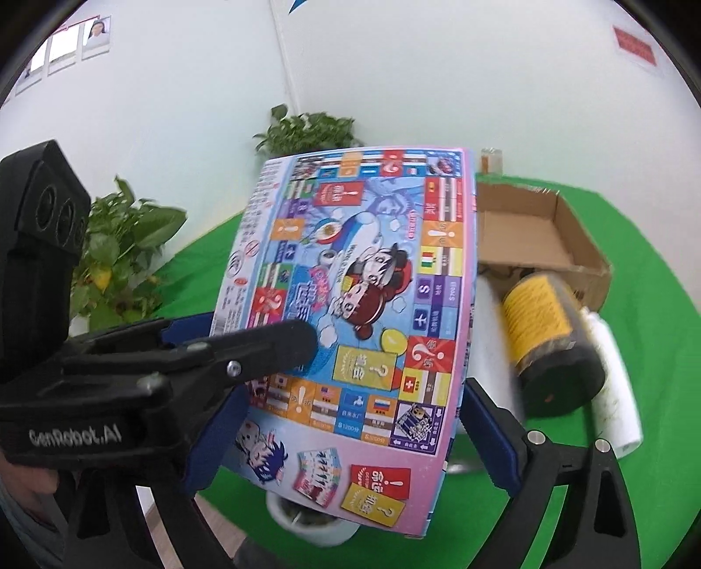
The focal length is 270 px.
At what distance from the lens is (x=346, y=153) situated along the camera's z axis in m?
0.132

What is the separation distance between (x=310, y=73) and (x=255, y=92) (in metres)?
0.298

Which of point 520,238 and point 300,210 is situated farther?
point 520,238

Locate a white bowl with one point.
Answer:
(306, 521)

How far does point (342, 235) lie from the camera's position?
0.389 ft

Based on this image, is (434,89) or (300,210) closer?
(300,210)

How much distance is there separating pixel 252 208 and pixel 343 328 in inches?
3.56

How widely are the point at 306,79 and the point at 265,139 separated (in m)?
0.401

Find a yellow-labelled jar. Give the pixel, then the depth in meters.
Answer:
(547, 337), 0.173 meters

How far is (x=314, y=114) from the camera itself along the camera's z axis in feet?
3.354

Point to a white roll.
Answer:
(614, 381)

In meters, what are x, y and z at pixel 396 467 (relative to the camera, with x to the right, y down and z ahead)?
(0.016, 0.062, 0.088)

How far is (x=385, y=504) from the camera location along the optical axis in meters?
0.085

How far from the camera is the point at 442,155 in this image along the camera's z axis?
11.4 cm

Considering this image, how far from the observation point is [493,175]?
86.4 cm

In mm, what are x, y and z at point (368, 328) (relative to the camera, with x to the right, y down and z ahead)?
(6, 10, 105)

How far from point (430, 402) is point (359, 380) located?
28 millimetres

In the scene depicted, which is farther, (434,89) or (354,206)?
(434,89)

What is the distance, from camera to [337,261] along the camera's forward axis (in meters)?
0.116

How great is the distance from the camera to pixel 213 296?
0.506 metres
